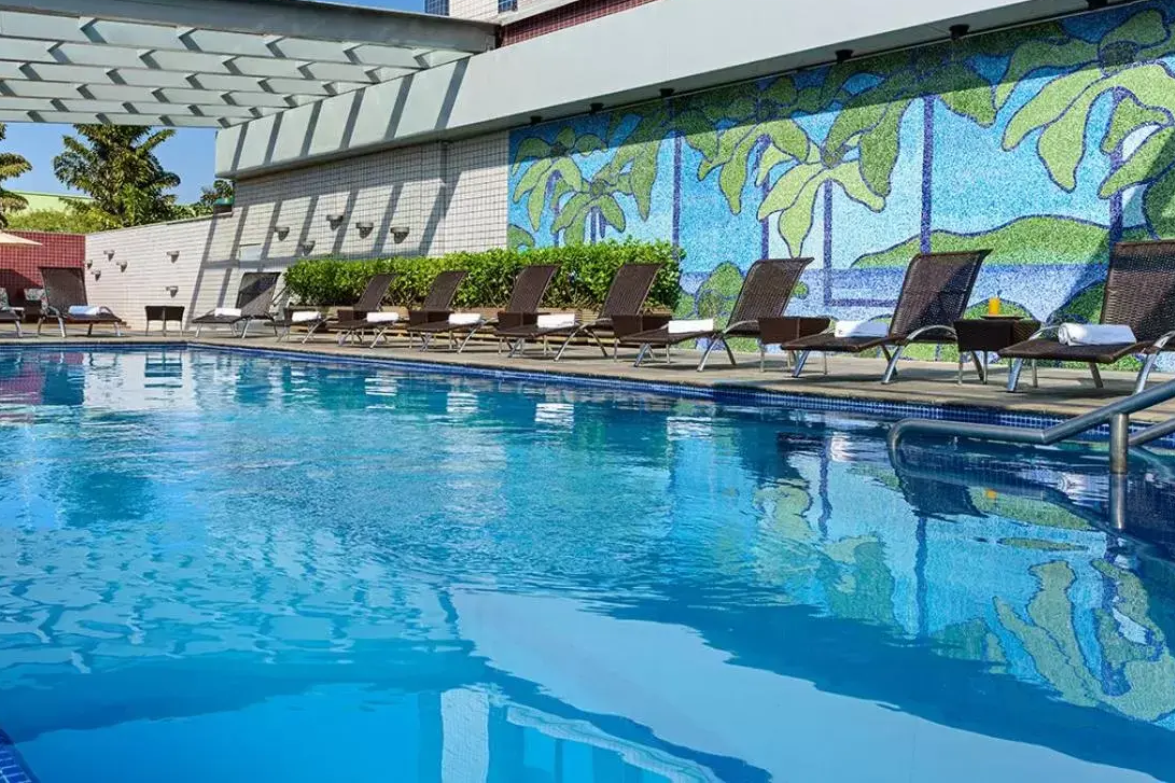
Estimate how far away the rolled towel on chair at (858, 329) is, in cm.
780.9
